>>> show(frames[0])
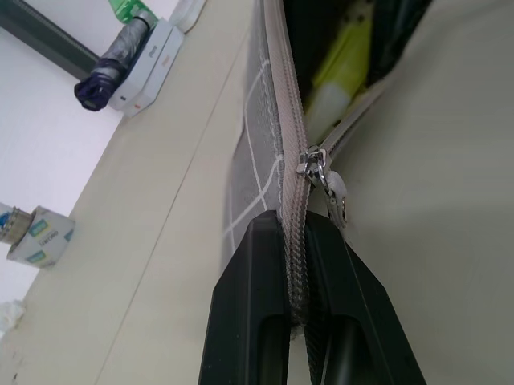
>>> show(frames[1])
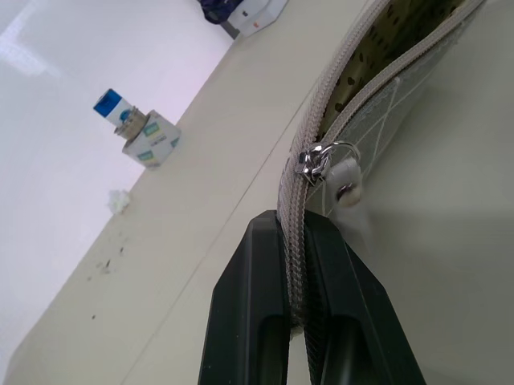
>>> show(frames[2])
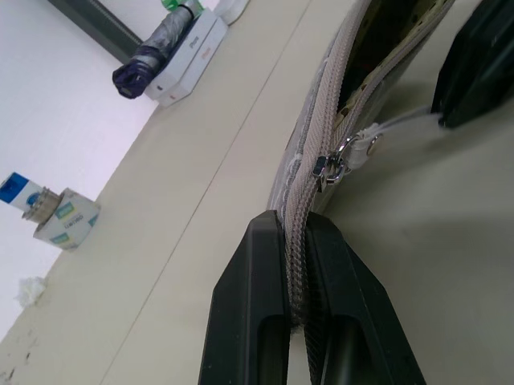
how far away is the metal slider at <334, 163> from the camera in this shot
0.086 meters

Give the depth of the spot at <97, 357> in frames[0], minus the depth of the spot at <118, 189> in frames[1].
-0.330 meters

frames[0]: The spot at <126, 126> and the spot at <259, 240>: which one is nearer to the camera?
the spot at <259, 240>

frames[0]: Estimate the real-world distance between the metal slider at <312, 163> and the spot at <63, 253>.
0.564 meters

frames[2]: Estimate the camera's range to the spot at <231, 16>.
0.634 meters

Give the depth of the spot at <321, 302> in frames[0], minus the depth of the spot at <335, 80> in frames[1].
-0.023 meters

